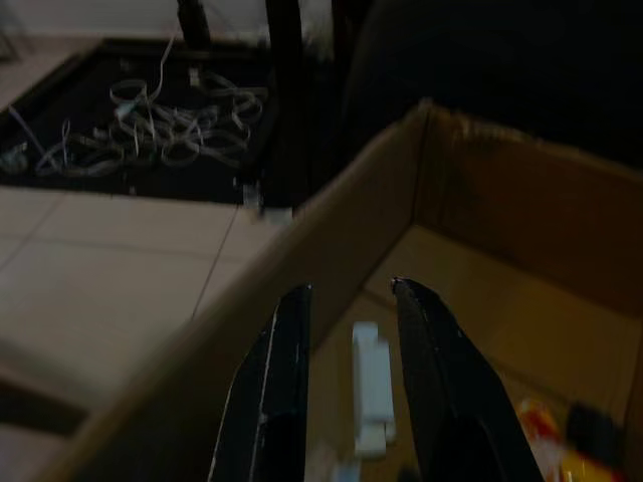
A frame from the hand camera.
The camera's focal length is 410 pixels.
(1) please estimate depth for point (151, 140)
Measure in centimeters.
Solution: 129.7 cm.
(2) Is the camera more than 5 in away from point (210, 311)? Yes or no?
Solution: Yes.
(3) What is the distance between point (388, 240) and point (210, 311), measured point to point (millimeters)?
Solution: 271 mm.
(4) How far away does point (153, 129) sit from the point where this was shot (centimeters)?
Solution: 132.5 cm.
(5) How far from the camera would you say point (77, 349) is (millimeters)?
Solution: 862 mm.
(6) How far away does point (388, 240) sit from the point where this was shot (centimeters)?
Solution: 48.3 cm.
